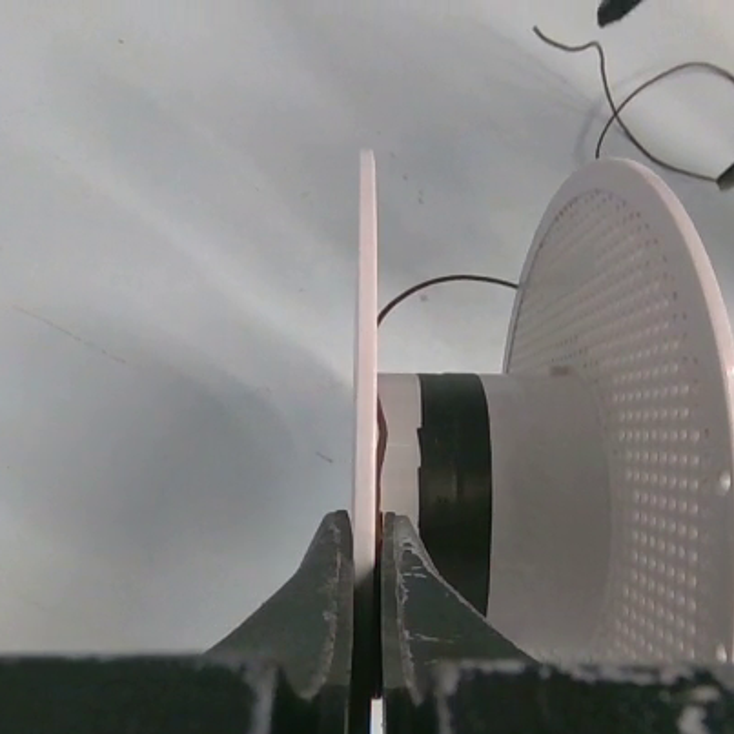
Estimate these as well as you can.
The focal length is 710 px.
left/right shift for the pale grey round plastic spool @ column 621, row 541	Right: 60 millimetres.
